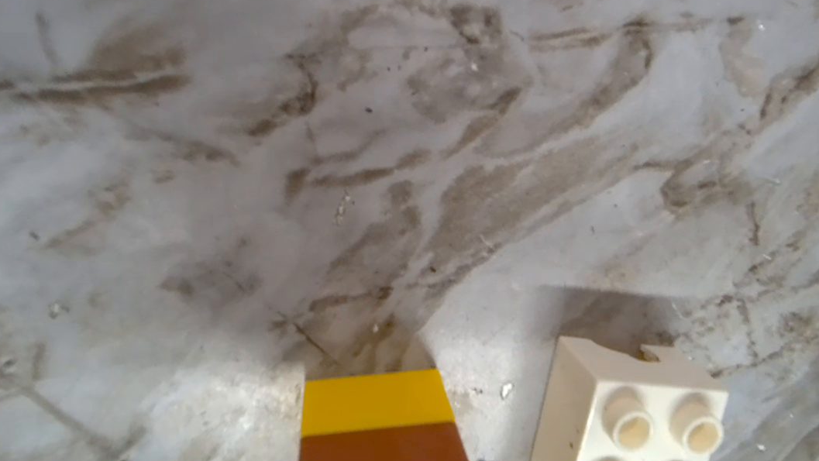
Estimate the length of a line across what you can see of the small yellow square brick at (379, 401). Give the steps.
Physical size ≈ 3.1 cm
Endpoints: (303, 410), (446, 394)
Size in the image = sqrt((446 - 303)^2 + (410 - 394)^2) = 144 px
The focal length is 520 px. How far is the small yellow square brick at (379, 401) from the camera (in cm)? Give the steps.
Distance from the camera = focal length * physical size / size in the image = 520 * 3.1 / 144 = 11.2 cm
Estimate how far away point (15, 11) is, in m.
0.10
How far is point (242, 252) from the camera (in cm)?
11.5
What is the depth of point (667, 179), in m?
0.12
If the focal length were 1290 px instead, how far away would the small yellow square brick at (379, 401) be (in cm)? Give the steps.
Distance from the camera = focal length * physical size / size in the image = 1290 * 3.1 / 144 = 27.8 cm
